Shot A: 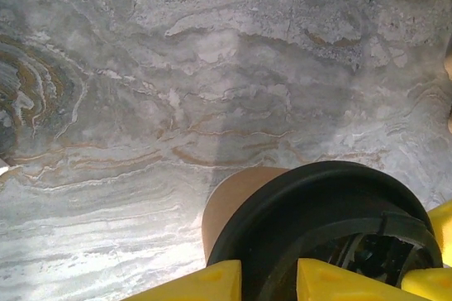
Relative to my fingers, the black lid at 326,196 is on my right.
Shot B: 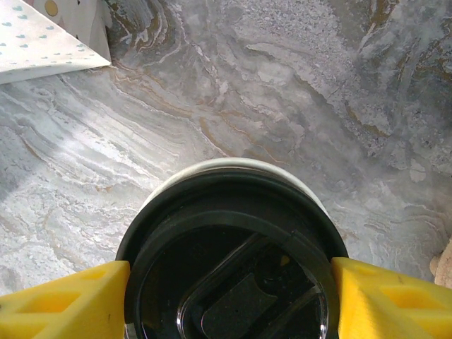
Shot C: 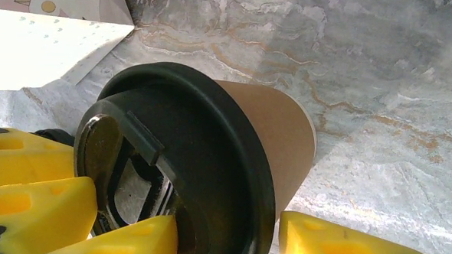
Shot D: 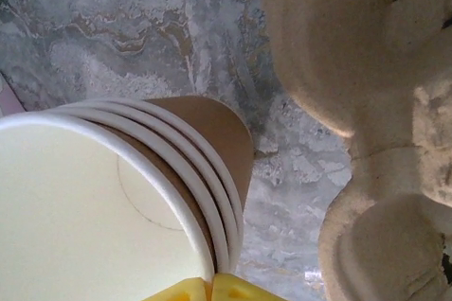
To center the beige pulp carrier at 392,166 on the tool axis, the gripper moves 2 inches right and 1 inch up.
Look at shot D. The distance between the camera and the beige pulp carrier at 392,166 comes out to 4 inches.
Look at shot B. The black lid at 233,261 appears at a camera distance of 4 inches.
